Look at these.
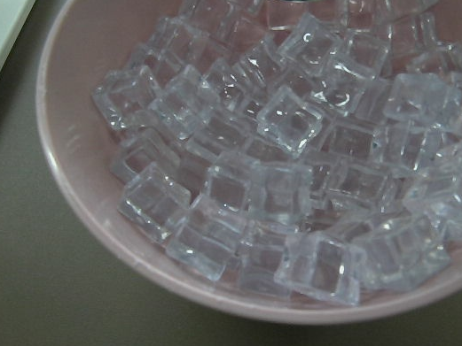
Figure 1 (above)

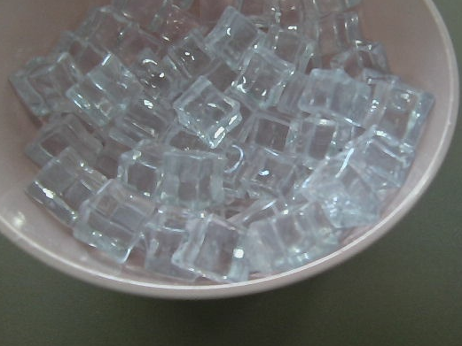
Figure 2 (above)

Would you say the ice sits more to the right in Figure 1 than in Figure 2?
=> yes
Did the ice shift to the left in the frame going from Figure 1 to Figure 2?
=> yes
